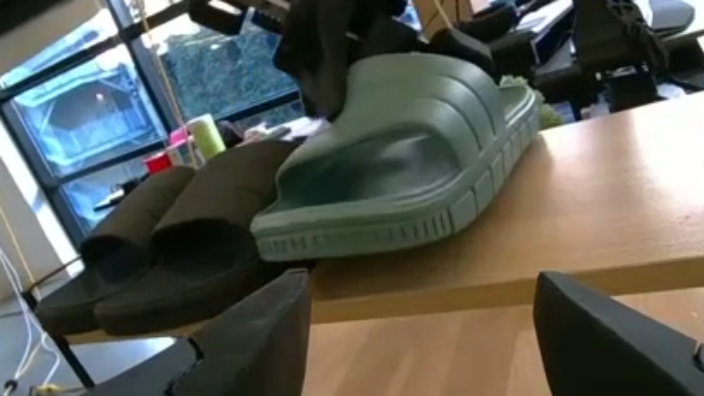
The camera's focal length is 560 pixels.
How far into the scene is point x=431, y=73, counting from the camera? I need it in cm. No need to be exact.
~27cm.

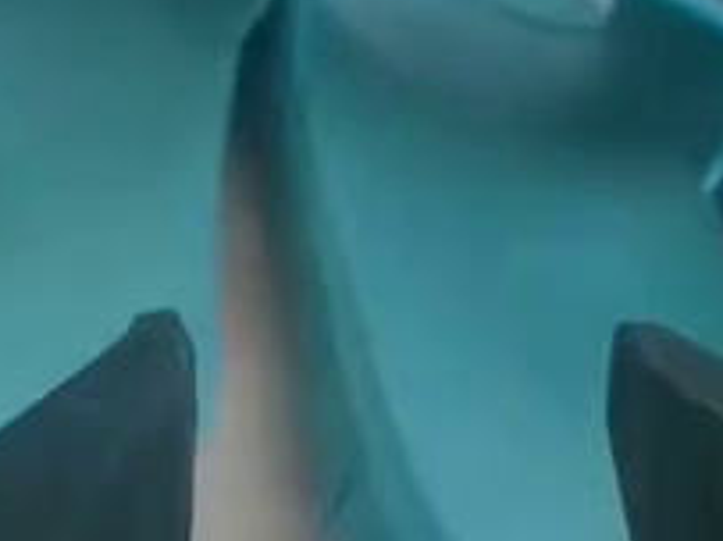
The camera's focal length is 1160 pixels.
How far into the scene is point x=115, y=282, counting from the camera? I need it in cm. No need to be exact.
~18cm.

